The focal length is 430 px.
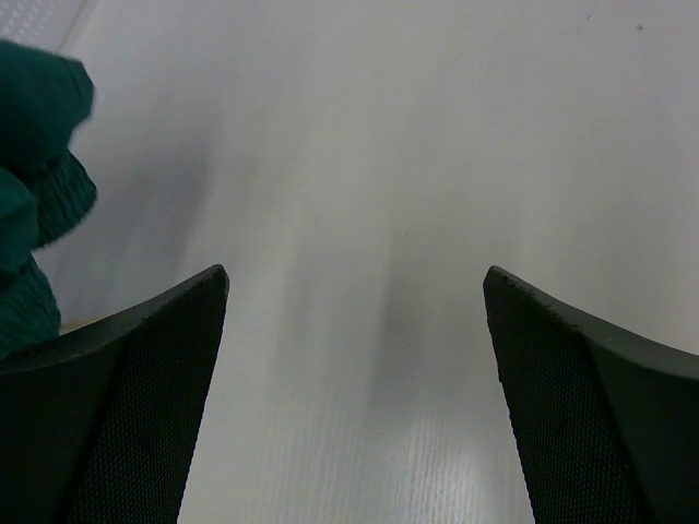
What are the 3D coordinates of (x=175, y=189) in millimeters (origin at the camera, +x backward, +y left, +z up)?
(-409, 168, 55)

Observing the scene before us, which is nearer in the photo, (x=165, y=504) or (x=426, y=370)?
(x=165, y=504)

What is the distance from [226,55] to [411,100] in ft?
0.749

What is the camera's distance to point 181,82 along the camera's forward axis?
1.555 feet

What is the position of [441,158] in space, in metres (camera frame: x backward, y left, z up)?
(-0.327, -0.067, 0.067)

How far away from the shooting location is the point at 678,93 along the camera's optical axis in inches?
11.33

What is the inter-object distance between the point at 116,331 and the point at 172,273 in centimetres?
29.8

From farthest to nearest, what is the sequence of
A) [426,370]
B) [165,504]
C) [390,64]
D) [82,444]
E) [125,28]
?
[125,28]
[390,64]
[426,370]
[165,504]
[82,444]

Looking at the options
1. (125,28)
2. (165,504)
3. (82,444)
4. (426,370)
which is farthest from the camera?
(125,28)

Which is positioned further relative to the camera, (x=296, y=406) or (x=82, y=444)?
(x=296, y=406)

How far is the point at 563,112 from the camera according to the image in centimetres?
31.0

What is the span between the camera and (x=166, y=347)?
0.332ft

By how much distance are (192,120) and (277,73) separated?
3.93 inches

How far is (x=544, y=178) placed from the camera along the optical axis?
29.4cm

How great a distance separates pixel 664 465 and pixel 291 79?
1.365ft

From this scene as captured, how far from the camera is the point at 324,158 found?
363 millimetres

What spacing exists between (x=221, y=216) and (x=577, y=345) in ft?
1.090

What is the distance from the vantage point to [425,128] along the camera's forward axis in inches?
13.49

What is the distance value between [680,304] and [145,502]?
27.1 centimetres

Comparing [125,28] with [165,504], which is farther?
[125,28]

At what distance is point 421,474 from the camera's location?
0.246 meters

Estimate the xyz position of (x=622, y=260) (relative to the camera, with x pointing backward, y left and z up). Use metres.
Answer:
(-0.257, -0.161, -0.008)

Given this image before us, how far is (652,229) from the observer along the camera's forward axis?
0.849 feet
